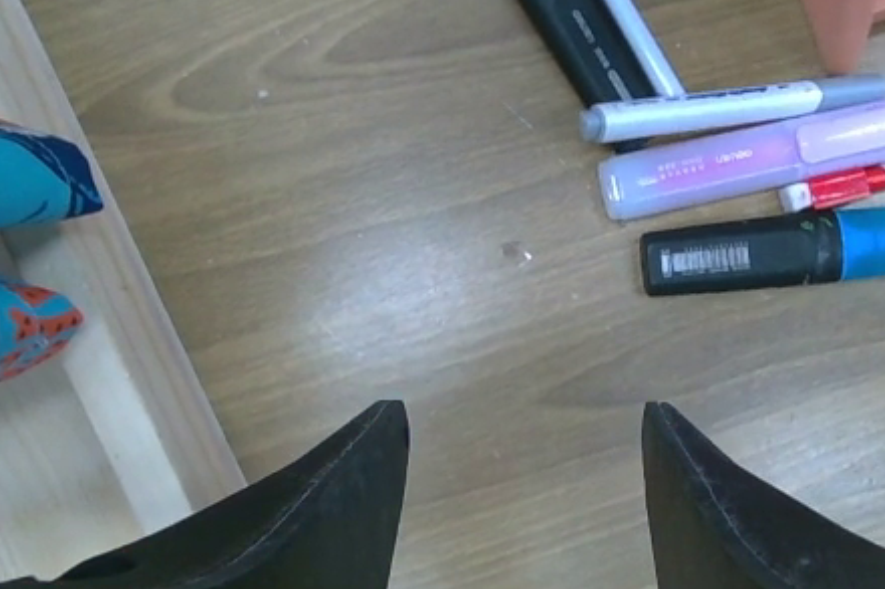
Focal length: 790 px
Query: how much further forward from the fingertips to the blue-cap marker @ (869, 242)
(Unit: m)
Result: 0.129 meters
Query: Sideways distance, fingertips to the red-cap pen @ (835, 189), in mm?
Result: 111 millimeters to the right
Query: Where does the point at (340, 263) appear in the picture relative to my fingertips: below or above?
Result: Above
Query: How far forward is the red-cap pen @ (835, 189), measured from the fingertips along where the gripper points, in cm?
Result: 14.6 centimeters
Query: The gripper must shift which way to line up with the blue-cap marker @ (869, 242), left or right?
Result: Right
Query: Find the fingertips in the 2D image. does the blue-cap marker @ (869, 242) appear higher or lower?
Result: Higher
